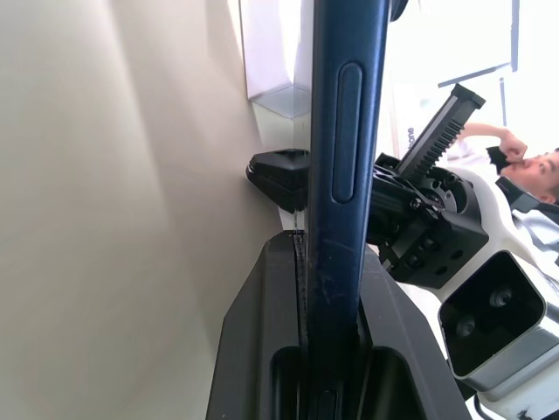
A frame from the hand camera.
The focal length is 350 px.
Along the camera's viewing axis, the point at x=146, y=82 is 10.2 cm out.
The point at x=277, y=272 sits 7.0 cm from the camera.
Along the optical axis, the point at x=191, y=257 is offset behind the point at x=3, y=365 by 3.8 cm.
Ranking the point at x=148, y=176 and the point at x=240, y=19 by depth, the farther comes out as the point at x=240, y=19.
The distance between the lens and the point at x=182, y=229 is 10.5 cm.
